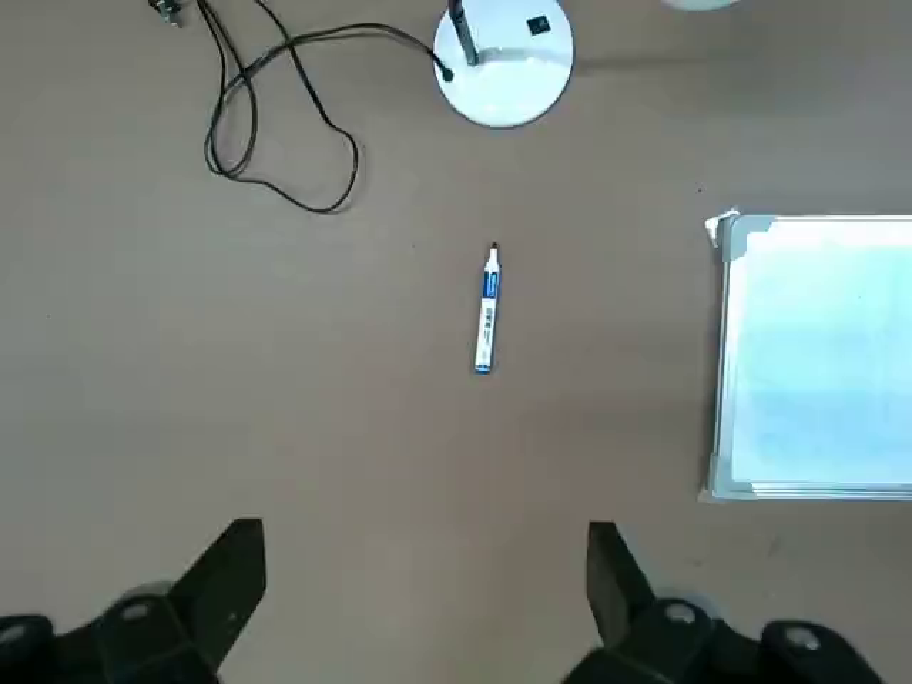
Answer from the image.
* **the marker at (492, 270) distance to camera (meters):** 0.57
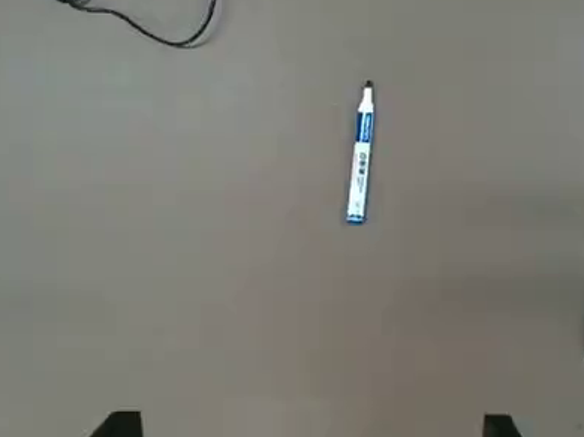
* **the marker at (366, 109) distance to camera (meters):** 0.55
